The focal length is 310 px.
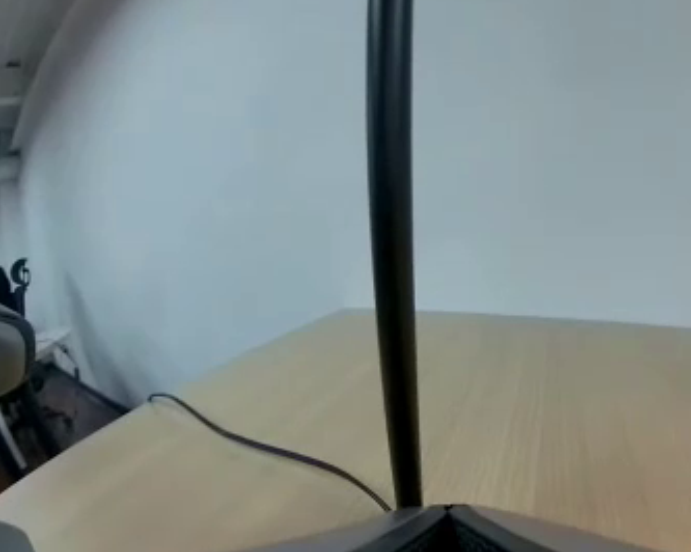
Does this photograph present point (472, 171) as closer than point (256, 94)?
Yes

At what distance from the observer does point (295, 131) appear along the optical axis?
76.1 cm

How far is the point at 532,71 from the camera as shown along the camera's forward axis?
0.463m

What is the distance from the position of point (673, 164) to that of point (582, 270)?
0.818ft

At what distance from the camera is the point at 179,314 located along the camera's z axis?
1.208m

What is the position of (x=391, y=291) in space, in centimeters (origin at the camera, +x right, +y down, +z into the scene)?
(1.1, 0.4, 8.1)

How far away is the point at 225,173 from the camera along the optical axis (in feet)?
3.022

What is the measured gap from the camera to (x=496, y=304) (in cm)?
54.6

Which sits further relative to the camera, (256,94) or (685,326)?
(256,94)

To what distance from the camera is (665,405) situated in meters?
0.176

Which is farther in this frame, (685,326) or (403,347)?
(685,326)

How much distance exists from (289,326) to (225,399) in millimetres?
515

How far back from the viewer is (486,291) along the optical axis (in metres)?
0.555

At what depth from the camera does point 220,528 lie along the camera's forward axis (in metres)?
0.162

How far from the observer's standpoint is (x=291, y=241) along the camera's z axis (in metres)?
0.814

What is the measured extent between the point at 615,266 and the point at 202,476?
24.95 inches

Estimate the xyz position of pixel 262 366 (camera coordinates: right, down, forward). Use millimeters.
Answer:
(-121, 122, 445)

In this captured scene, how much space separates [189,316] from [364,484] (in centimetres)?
113.7

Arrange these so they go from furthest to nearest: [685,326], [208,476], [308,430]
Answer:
[685,326] > [308,430] > [208,476]

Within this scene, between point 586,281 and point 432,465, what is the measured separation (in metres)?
0.463

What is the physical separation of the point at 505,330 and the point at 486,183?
272 millimetres

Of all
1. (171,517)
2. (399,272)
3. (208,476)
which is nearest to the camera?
(399,272)

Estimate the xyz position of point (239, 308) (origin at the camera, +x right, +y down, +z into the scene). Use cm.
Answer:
(-32.1, 8.9, 97.9)
